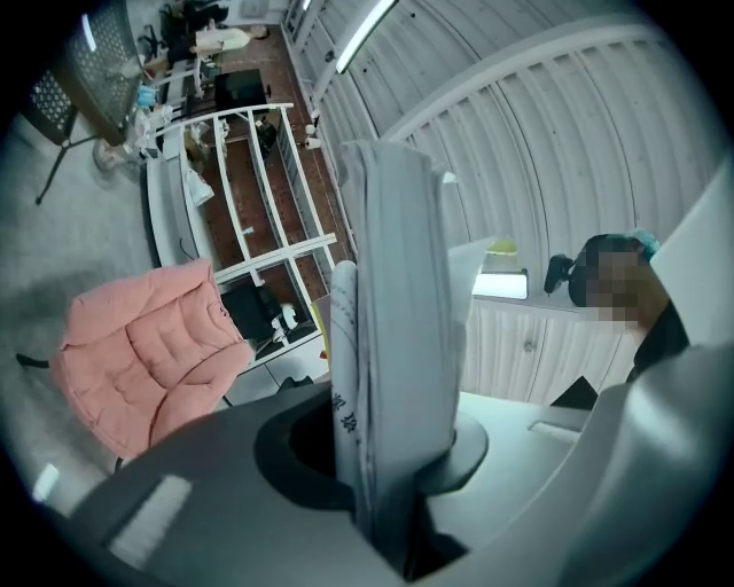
1. Okay, the surface at (344, 248) versus the surface at (232, 397): which one's closer to the camera? Answer in a sentence.
It's the surface at (232, 397).
2. Is it the surface at (278, 381) or the surface at (419, 284) that's farther from the camera? Tell me briefly.
Looks like the surface at (278, 381).
3. From the camera, how far is the surface at (255, 150)? No need to be exact. Tell me briefly.
5 ft from the camera.
4. is the surface at (403, 369) closer than 0.5 ft to the camera
Yes.
5. How far off is the surface at (344, 248) from the surface at (427, 279)? No need to be exact. Tell me briefly.
Roughly 9 ft.
6. Q: distance between the surface at (255, 150) and the surface at (232, 397)? No need to be exact. Tell me briefly.
Best guess: 9 ft.
